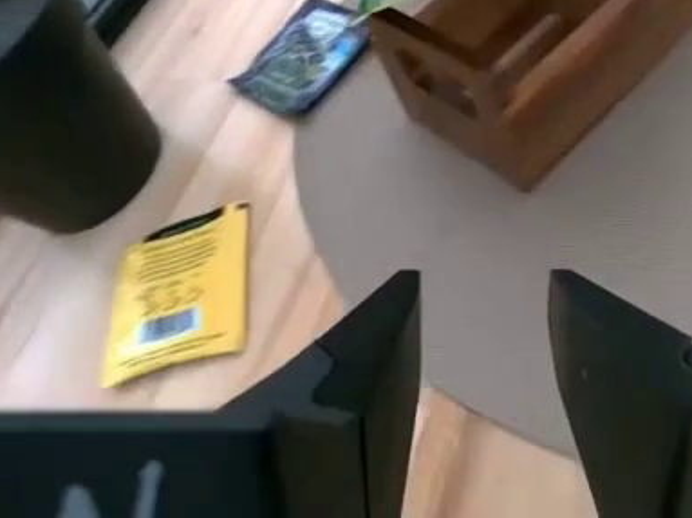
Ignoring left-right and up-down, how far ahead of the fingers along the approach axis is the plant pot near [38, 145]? The plant pot near [38, 145]: 14.6 centimeters.
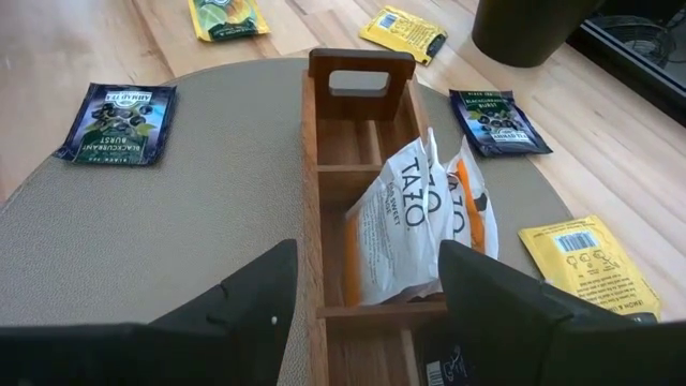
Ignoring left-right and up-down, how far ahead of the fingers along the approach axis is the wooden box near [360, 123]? The wooden box near [360, 123]: 17.2 centimeters.
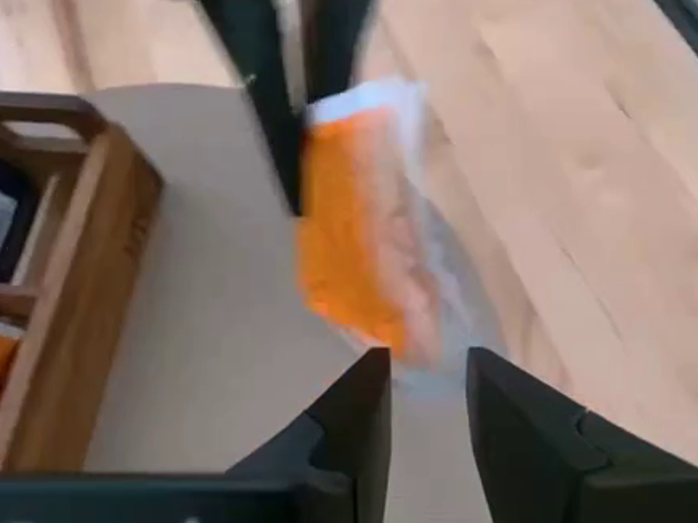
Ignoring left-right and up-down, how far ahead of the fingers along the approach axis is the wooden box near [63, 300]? The wooden box near [63, 300]: 9.3 centimeters.
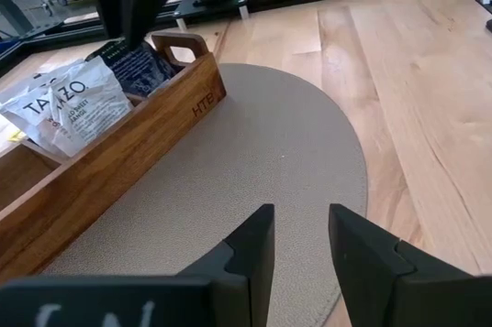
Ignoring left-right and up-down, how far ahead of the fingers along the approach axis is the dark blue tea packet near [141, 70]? The dark blue tea packet near [141, 70]: 20.4 centimeters.
